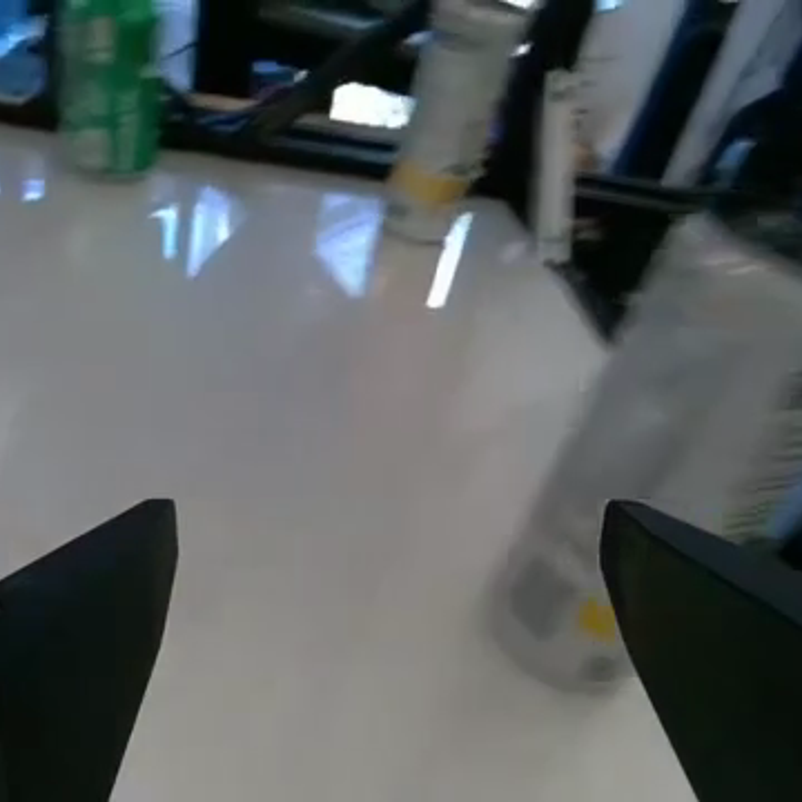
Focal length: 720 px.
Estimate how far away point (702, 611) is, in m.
0.080
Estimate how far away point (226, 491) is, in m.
0.286
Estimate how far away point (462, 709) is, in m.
0.229
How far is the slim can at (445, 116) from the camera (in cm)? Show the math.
True size ≈ 5.2 cm
Endpoints: (416, 107), (490, 131)
Apparent size = √((490 − 416)² + (131 − 107)²) = 78 px
Distance from the camera = focal length × true size ÷ apparent size = 720 × 5.2 ÷ 78 = 48.0 cm
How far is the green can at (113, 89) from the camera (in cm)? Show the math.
True size ≈ 6.3 cm
Endpoints: (61, 89), (159, 89)
Apparent size = 159 − 61 = 98 px
Distance from the camera = focal length × true size ÷ apparent size = 720 × 6.3 ÷ 98 = 46.3 cm
